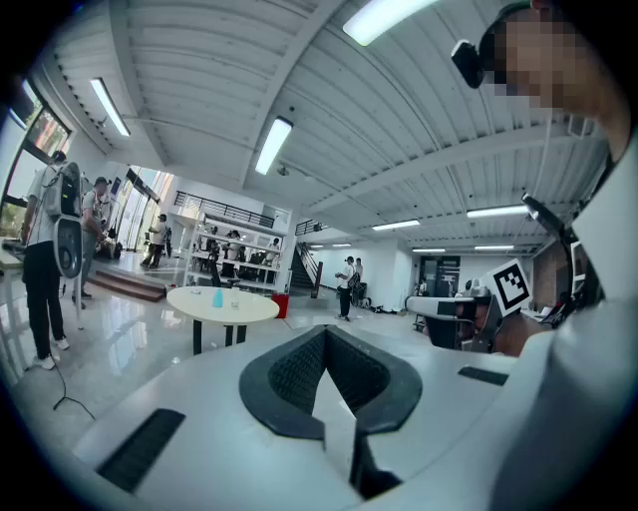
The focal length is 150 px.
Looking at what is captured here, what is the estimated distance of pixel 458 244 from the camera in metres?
4.038

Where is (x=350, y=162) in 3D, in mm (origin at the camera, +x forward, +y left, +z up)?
(2127, -435, 1434)

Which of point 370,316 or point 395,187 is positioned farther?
point 370,316

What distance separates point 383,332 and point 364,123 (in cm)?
384.7

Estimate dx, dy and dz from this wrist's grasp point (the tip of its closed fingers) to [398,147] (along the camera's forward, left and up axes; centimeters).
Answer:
(149.8, -98.4, 145.1)

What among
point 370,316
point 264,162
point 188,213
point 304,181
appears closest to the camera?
point 264,162

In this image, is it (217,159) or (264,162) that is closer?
(264,162)

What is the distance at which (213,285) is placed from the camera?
2.160 meters

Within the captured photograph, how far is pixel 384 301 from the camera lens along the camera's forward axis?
5.120 m

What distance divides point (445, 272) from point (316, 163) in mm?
6095

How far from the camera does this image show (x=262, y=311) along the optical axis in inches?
45.15

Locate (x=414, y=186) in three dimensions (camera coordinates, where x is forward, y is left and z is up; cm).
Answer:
(229.6, -162.4, 119.6)

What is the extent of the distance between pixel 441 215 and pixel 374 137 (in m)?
2.628

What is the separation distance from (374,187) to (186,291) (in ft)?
9.578

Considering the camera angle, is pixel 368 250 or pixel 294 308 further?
pixel 368 250

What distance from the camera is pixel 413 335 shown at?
290.3 centimetres

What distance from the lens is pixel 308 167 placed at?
95.76 inches

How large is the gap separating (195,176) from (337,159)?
3.134m

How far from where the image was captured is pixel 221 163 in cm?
243.3

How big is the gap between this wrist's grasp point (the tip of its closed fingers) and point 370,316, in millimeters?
4922

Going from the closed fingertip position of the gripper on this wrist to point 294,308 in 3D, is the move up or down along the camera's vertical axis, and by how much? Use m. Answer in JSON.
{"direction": "down", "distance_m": 1.521}

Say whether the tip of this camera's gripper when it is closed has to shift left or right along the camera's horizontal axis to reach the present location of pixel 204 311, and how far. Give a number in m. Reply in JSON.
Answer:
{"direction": "left", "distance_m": 0.805}

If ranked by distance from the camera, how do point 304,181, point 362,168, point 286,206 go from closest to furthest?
point 362,168, point 304,181, point 286,206

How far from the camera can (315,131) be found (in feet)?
5.341

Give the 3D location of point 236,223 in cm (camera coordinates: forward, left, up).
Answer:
(296.7, 186.2, 66.0)

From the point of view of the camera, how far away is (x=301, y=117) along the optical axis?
1423 mm

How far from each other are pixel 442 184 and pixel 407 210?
1197mm
